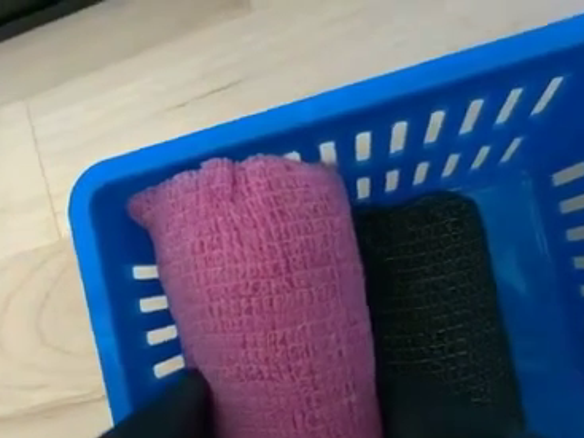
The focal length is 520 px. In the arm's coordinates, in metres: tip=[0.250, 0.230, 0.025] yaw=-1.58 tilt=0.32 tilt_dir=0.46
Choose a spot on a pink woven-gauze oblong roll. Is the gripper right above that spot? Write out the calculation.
Pink woven-gauze oblong roll: pixel (280, 351)
Spot straight below the gripper: (293, 381)
Error right in the image ≈ -0.001 m
Error up in the image ≈ 0.010 m
Image right, in the arm's axes = (cos(yaw), sin(yaw)) = (cos(-1.58), sin(-1.58)) = (-0.009, -1.000)
Image up, in the arm's axes = (-sin(yaw), cos(yaw)) = (1.000, -0.009)
Move = error right × image right + error up × image up = -0.001 × (-0.009, -1.000) + 0.010 × (1.000, -0.009) = (0.010, 0.001) m
Target = tip + move = (0.250, 0.230) + (0.010, 0.001) = (0.260, 0.231) m
Distance to move = √(0.010² + 0.001²) = 0.010 m
Lined up (within 0.02 m)? 0.010 < 0.02, so yes
